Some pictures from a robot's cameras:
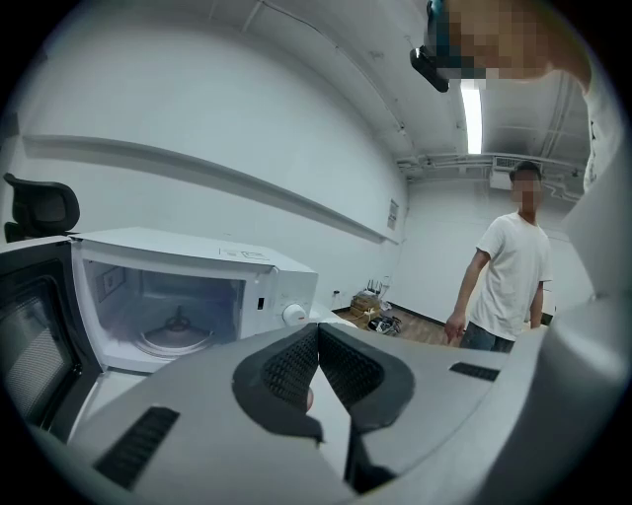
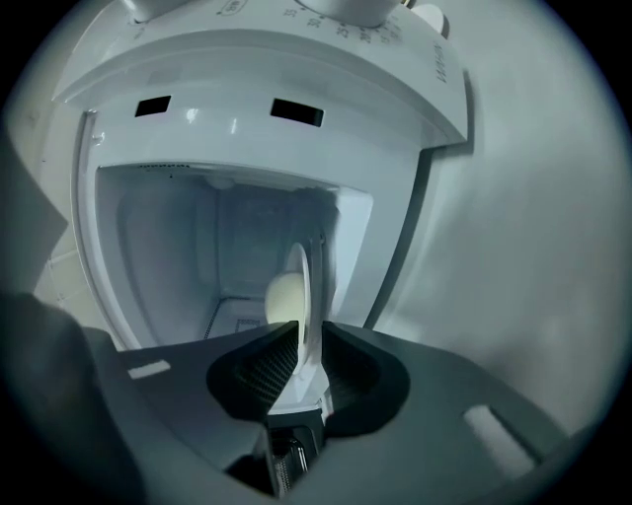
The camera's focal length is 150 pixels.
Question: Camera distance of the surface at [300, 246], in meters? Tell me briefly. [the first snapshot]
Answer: The surface at [300, 246] sits about 1.66 meters away.

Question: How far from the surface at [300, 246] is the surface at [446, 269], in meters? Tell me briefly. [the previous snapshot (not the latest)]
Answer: Estimated: 2.83 meters.

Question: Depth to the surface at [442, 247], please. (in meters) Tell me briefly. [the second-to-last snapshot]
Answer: Somewhere near 2.47 meters.

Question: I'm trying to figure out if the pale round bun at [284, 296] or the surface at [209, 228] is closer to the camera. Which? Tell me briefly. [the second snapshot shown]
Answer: The pale round bun at [284, 296] is in front.

